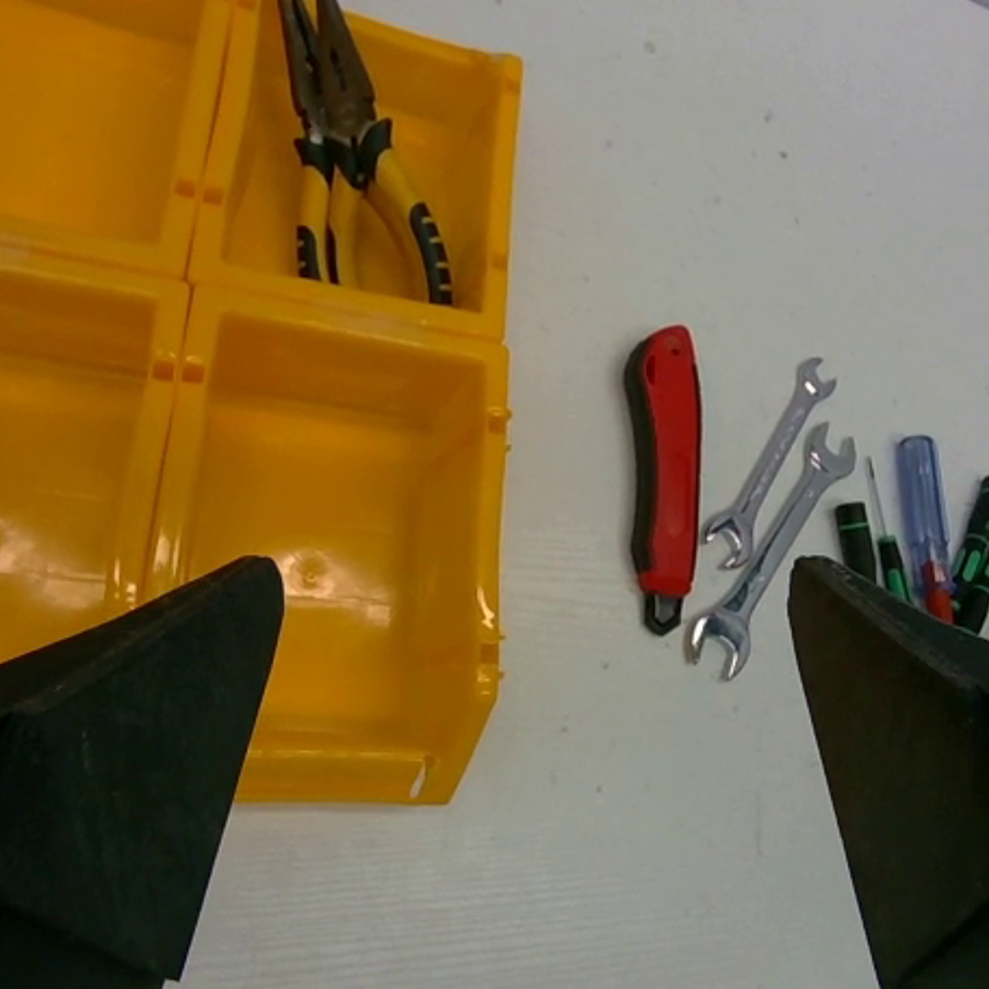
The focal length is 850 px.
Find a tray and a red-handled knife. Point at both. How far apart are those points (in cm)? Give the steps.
Tray: pixel (343, 599), depth ~ 36.2 cm
Red-handled knife: pixel (666, 469), depth ~ 42.5 cm
Difference in the image plane ~ 15.6 cm
Depth difference = 42.5 - 36.2 = 6.3 cm
Straight-line distance = sqrt(difference in the image plane**2 + depth difference**2) = sqrt(15.6**2 + 6.3**2) = 16.8 cm
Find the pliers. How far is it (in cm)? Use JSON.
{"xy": [354, 144], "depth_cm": 36.1}
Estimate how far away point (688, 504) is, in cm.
42.5
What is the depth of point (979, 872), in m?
0.083
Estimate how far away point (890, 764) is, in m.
0.105
